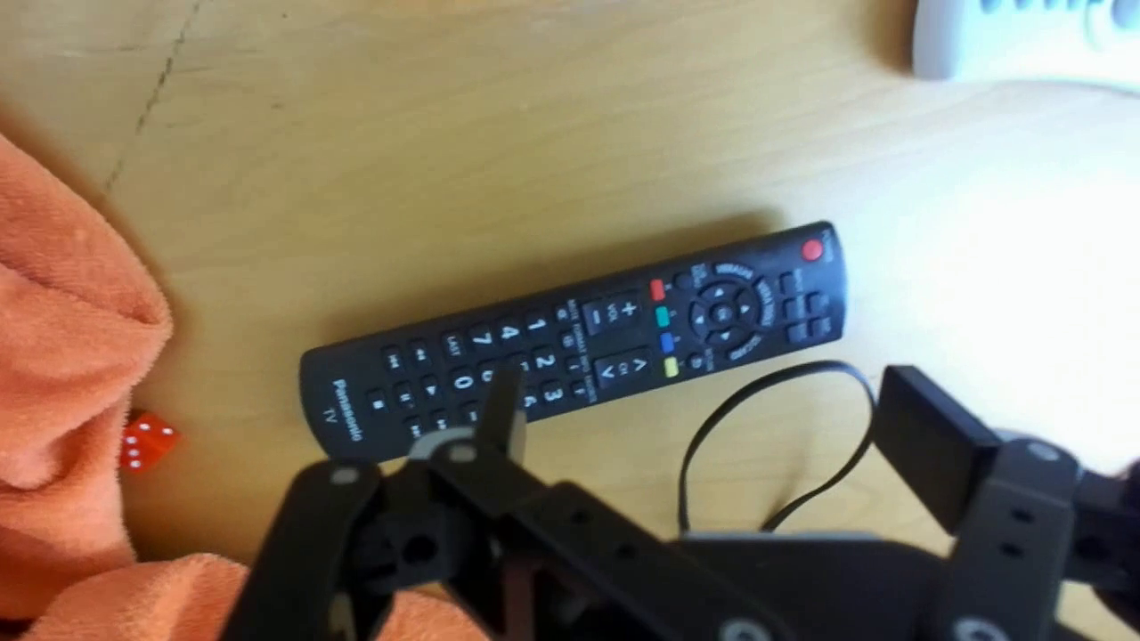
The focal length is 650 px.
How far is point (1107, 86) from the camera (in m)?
0.269
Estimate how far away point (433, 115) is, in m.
0.245
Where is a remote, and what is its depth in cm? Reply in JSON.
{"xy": [614, 308], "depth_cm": 24.2}
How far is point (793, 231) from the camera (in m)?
0.238
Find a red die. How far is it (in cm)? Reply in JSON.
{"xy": [149, 441], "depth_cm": 25.1}
